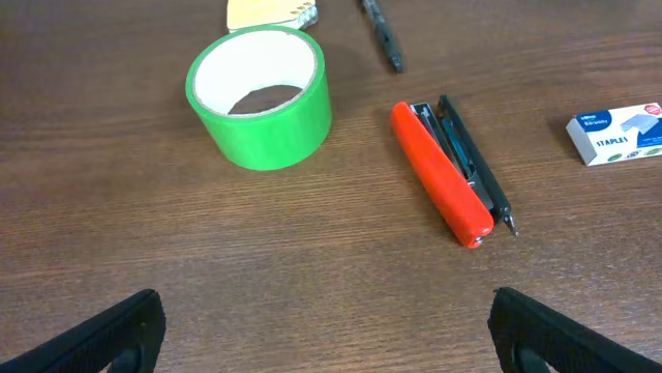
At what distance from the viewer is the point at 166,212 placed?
223 mm

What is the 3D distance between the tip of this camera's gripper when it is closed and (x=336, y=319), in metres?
0.09

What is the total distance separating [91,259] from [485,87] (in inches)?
11.68

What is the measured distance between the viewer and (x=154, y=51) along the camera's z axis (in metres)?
0.31

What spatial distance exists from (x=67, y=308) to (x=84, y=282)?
0.02m

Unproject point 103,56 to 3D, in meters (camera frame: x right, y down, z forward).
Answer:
(-0.216, -0.123, 0.313)

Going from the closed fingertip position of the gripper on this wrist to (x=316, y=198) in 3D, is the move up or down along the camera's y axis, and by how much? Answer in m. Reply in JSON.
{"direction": "up", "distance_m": 0.027}

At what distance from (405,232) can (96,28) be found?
0.37 m

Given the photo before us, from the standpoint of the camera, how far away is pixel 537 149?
221 millimetres

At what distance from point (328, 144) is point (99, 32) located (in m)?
0.28

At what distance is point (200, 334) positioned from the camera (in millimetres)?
183

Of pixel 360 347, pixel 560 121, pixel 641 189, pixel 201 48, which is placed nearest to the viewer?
pixel 360 347

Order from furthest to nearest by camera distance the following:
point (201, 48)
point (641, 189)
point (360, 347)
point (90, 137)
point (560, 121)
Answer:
point (201, 48) → point (90, 137) → point (560, 121) → point (641, 189) → point (360, 347)

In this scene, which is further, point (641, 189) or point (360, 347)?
point (641, 189)

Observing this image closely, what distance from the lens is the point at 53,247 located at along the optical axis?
218 mm

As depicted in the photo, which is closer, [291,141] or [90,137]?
[291,141]

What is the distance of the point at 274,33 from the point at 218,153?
92 mm

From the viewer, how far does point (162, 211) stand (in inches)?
8.79

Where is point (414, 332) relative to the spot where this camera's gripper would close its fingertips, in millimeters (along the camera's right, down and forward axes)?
(43, 41, 79)

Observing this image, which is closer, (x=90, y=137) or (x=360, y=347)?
(x=360, y=347)

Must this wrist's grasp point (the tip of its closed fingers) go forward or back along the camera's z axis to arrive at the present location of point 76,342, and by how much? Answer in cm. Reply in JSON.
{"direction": "back", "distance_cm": 3.1}

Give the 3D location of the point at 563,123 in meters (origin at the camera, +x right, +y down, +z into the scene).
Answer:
(0.159, -0.044, 0.229)

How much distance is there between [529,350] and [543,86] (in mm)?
230

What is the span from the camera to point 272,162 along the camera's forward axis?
0.22 m

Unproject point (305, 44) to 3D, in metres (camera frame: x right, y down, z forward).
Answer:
(-0.018, -0.093, 0.218)

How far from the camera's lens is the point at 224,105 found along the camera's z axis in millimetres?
248

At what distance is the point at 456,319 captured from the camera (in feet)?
0.57
